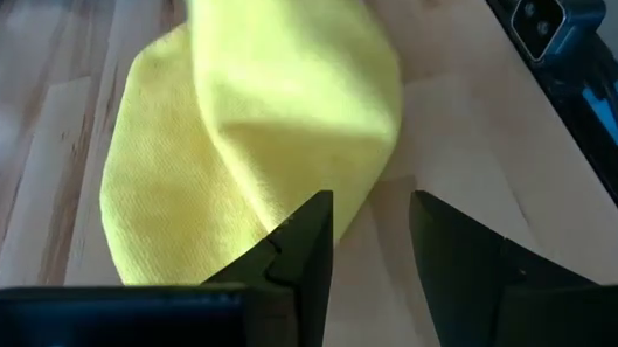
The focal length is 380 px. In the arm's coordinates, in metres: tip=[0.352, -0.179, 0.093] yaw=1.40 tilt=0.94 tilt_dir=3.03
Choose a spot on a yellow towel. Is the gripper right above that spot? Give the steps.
Yellow towel: at (214, 192)
Going straight down, the gripper lands at: (381, 292)
Offset right in the image ≈ -0.095 m
Offset up in the image ≈ 0.056 m
Image right, in the arm's axes = (cos(yaw), sin(yaw)) = (cos(1.40), sin(1.40)) = (0.170, 0.985)
Image up, in the arm's axes = (-sin(yaw), cos(yaw)) = (-0.985, 0.170)
Move = offset right * image right + offset up * image up = -0.095 * (0.170, 0.985) + 0.056 * (-0.985, 0.170) = (-0.071, -0.084) m
New position = tip + move = (0.352, -0.179) + (-0.071, -0.084) = (0.281, -0.263) m
Distance to move = sqrt((-0.071)^2 + (-0.084)^2) = 0.110 m
Lined up (within 0.02 m)? 0.110 >= 0.02, so no
